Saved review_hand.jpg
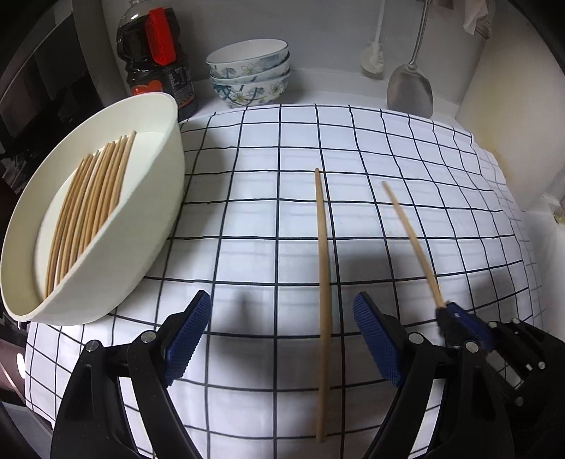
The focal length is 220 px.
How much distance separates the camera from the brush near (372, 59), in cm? 26.2 cm.
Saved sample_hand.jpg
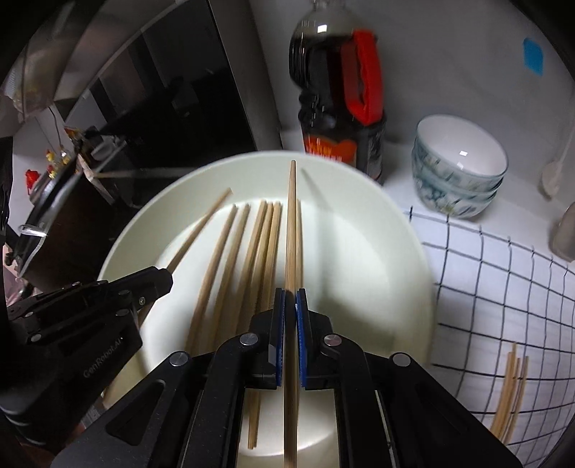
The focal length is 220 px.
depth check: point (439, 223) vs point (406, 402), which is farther Point (439, 223).
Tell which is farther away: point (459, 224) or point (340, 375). Point (459, 224).
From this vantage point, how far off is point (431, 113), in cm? 21.3 cm.
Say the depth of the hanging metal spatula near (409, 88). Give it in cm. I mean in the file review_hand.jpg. 23.6 cm.
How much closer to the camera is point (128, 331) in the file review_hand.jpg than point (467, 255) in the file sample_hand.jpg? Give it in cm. 4.8 cm.
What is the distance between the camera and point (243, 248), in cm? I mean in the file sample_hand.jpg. 22.4 cm.
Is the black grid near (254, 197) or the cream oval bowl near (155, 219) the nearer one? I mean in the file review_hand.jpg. The cream oval bowl.
